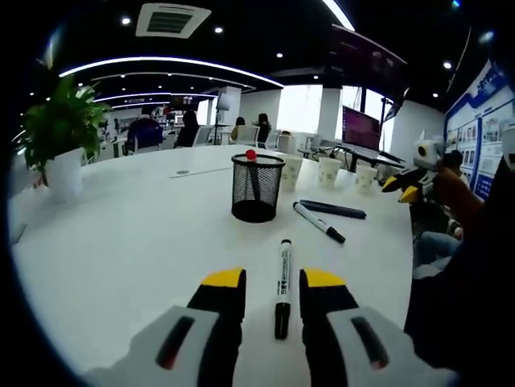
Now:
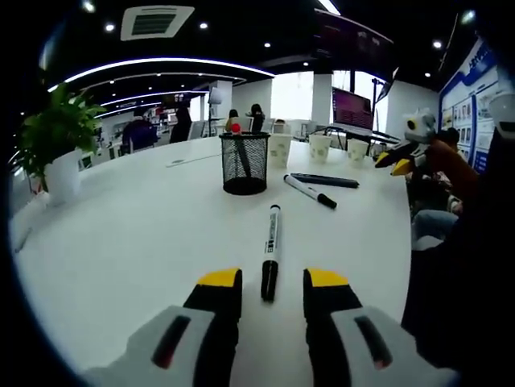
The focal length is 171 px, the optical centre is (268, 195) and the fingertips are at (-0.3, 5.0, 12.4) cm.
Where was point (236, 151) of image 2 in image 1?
[248, 175]
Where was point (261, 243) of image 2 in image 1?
[272, 279]
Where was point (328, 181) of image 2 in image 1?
[337, 211]
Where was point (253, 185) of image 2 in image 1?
[263, 211]
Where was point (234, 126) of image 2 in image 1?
[250, 153]
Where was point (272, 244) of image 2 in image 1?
[285, 285]
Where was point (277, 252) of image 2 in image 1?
[289, 294]
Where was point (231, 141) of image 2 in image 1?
[244, 167]
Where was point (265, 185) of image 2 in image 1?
[275, 211]
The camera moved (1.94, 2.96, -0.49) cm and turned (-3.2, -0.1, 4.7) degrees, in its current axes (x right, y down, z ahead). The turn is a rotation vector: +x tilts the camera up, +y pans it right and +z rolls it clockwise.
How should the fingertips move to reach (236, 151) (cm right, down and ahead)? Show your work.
Match in image 1: (248, 175)
Lens distortion: too large to triangulate
Estimated depth ≈ 25.2 cm
Right of the camera ≈ -4.9 cm
Down from the camera ≈ -6.8 cm
Offset = (right, down, depth) - fingertips = (-4.9, -6.8, 25.2) - (-0.3, 5.0, 12.4) = (-4.6, -11.8, 12.8) cm
Would the fingertips close on that exact spot? no
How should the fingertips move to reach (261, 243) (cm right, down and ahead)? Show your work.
Match in image 1: (272, 279)
Lens distortion: too large to triangulate
Estimated depth ≈ 18.0 cm
Right of the camera = (x - centre x) · depth / focal length = (261 - 268) · 18.0 / 171 = -0.7 cm
Down from the camera = (y - centre y) · depth / focal length = (243 - 195) · 18.0 / 171 = 5.1 cm
Offset = (right, down, depth) - fingertips = (-0.7, 5.1, 18.0) - (-0.3, 5.0, 12.4) = (-0.4, 0.1, 5.6) cm
Would the fingertips close on that exact spot? no
